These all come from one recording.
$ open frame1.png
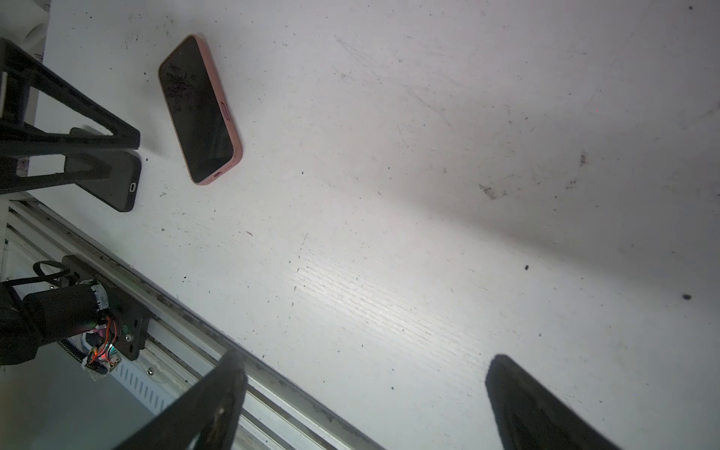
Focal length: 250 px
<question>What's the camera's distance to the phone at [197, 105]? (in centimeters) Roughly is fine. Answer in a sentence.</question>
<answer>The camera is separated from the phone at [197, 105] by 29 cm.</answer>
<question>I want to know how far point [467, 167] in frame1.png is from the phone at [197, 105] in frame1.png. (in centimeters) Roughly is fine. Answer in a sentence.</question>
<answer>The real-world distance between point [467, 167] in frame1.png and the phone at [197, 105] in frame1.png is approximately 30 cm.</answer>
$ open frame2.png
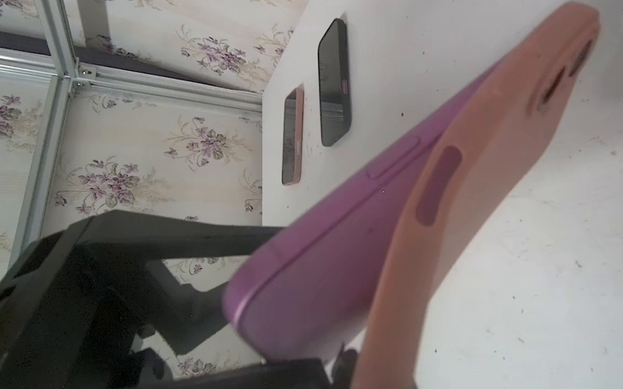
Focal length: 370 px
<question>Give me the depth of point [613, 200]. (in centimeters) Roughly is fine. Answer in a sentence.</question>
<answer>The image puts point [613, 200] at a depth of 16 cm.</answer>
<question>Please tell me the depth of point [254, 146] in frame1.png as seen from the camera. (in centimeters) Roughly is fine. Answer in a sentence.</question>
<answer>From where the picture was taken, point [254, 146] in frame1.png is about 27 cm away.</answer>
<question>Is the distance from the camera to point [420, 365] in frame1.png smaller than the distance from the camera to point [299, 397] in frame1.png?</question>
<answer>Yes</answer>
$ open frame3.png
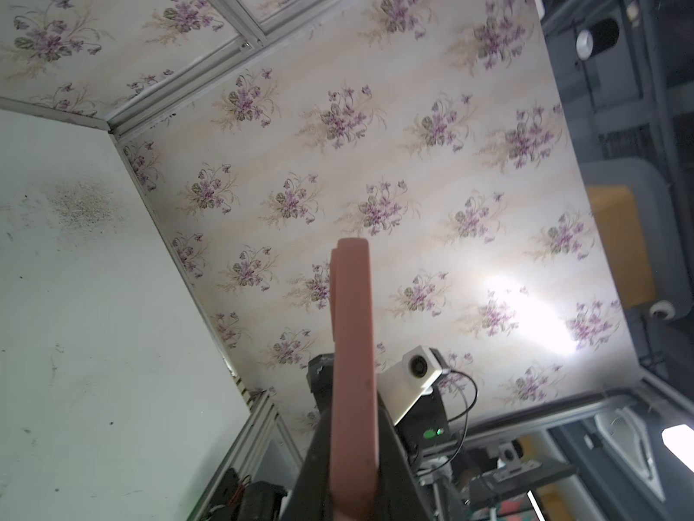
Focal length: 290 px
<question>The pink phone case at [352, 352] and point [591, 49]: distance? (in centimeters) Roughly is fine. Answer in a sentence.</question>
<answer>The actual distance between the pink phone case at [352, 352] and point [591, 49] is close to 263 cm.</answer>
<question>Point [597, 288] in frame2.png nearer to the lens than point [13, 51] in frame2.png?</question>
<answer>Yes</answer>
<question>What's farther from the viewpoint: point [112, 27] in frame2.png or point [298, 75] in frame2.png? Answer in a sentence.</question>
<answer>Depth comparison of point [112, 27] in frame2.png and point [298, 75] in frame2.png: the farther is point [112, 27] in frame2.png.</answer>
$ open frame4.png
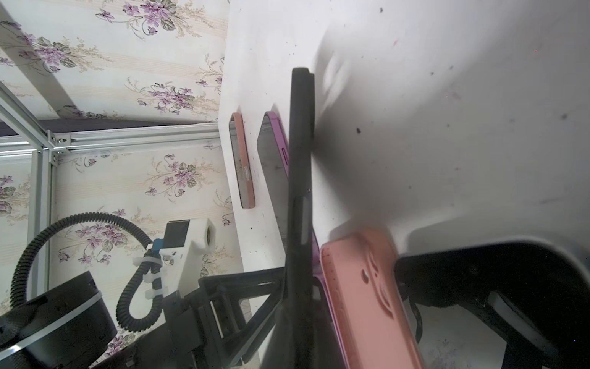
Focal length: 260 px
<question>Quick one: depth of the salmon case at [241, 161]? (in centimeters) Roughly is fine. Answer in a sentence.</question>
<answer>Seen from the camera, the salmon case at [241, 161] lies at a depth of 41 cm.</answer>
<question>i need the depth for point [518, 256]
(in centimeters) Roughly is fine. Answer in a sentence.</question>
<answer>The estimated depth of point [518, 256] from the camera is 7 cm.</answer>
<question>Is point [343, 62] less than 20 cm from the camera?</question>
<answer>Yes</answer>
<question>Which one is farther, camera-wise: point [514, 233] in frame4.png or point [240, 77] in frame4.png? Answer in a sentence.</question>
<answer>As for point [514, 233] in frame4.png and point [240, 77] in frame4.png, the farther away is point [240, 77] in frame4.png.</answer>
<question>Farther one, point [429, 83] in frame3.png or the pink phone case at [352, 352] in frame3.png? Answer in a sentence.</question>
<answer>Checking point [429, 83] in frame3.png against the pink phone case at [352, 352] in frame3.png, the farther from the camera turns out to be point [429, 83] in frame3.png.</answer>
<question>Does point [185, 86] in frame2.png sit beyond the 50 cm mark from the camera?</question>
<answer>Yes</answer>
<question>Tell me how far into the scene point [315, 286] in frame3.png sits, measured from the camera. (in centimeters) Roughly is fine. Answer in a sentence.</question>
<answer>The estimated depth of point [315, 286] in frame3.png from the camera is 78 cm.</answer>
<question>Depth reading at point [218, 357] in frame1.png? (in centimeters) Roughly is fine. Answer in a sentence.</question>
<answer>Measured from the camera, point [218, 357] in frame1.png is 30 cm away.</answer>
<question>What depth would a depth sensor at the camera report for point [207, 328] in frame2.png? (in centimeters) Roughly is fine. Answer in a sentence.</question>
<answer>Point [207, 328] in frame2.png appears at a camera distance of 18 cm.</answer>
